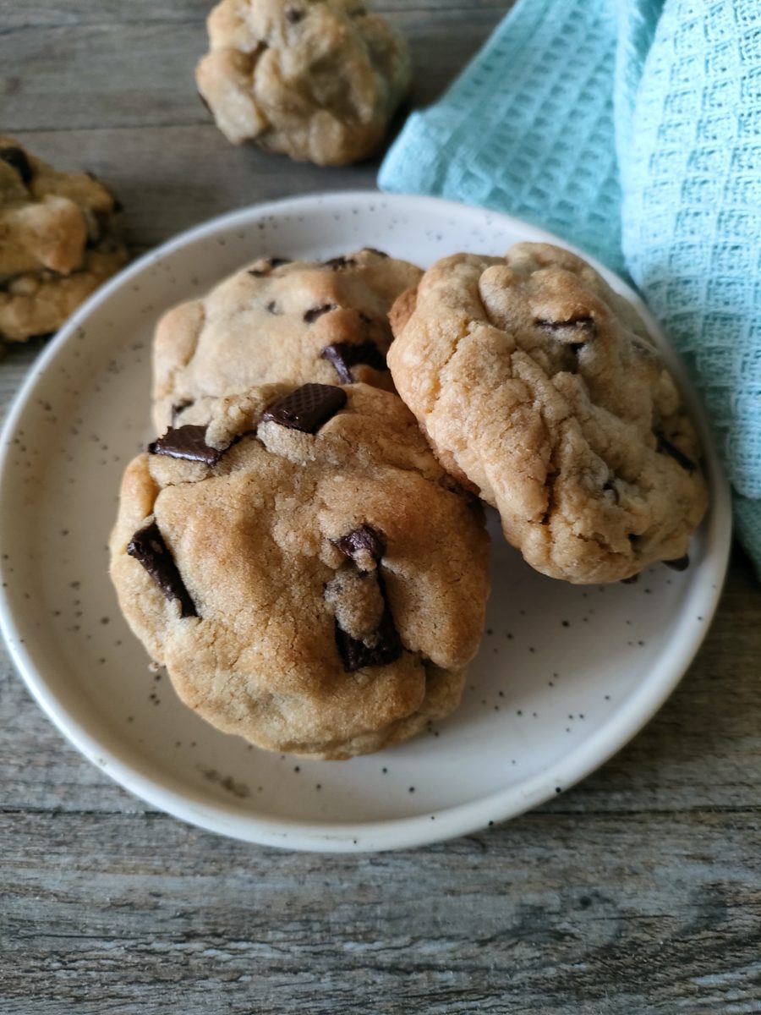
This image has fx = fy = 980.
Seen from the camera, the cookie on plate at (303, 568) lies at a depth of 8.6 inches.
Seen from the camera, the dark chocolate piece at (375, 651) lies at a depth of 8.7 inches.
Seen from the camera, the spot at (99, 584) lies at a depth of 11.0 inches.
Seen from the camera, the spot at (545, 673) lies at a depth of 10.0 inches.
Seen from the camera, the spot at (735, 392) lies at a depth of 9.5 inches.
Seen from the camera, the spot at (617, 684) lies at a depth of 9.8 inches.
